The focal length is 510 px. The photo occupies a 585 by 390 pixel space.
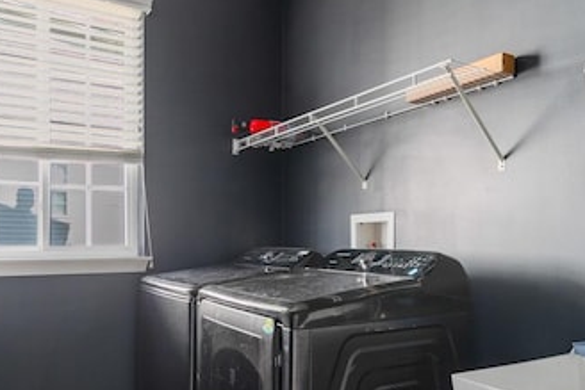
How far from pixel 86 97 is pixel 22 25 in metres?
0.41

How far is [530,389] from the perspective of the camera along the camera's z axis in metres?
1.30

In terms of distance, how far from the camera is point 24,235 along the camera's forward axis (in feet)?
8.21

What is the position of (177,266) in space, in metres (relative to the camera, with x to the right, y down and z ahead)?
(-0.63, 0.40, 2.76)

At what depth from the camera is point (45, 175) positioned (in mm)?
2559

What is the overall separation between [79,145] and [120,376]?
121cm

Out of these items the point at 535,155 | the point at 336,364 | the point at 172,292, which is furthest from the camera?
the point at 172,292

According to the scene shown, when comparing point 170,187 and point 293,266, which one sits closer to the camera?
point 293,266

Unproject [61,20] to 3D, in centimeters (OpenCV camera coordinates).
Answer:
(-115, -85, 262)

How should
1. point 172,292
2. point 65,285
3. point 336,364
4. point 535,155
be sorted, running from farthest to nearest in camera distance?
point 65,285
point 172,292
point 535,155
point 336,364

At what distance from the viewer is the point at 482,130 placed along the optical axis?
1843mm

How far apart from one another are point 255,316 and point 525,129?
1110mm

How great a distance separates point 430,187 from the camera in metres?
2.12

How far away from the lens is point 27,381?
2358mm

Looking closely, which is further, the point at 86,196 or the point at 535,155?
the point at 86,196

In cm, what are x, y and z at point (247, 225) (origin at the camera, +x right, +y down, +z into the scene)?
(-27, 19, 301)

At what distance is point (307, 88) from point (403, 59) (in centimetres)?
78

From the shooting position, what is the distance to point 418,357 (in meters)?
1.57

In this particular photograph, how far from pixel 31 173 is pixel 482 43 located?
83.7 inches

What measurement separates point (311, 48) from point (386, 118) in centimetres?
80

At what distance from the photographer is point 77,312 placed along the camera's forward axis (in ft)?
8.21

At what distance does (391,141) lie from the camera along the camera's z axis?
2.36 metres

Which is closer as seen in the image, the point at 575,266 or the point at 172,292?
the point at 575,266
